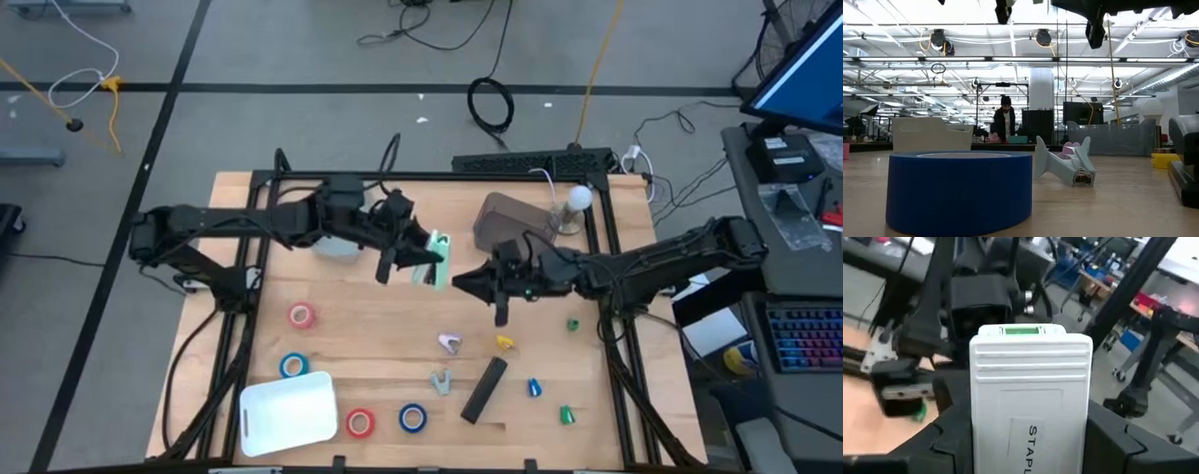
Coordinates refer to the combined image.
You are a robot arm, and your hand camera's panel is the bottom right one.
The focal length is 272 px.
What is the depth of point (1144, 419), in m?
3.045
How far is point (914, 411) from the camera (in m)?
0.250
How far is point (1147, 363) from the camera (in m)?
0.728
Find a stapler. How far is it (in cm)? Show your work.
Location: (1030, 405)
Opposite edges: (971, 411), (1088, 411)
Size in the image = 1088 - 971 = 117 px
Real size: about 3.3 cm
Depth = focal length * real size / size in the image = 272 * 3.3 / 117 = 7.7 cm
